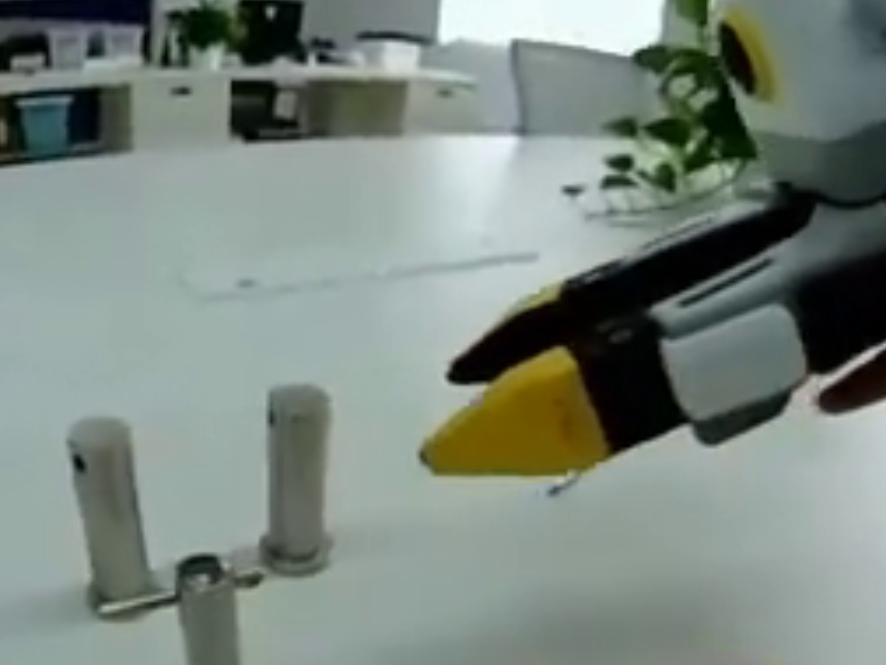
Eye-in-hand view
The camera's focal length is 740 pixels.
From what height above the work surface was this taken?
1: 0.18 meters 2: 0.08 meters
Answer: 1
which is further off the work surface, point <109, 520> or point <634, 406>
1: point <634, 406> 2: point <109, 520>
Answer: 1
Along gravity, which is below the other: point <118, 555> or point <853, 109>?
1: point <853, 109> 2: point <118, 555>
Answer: 2
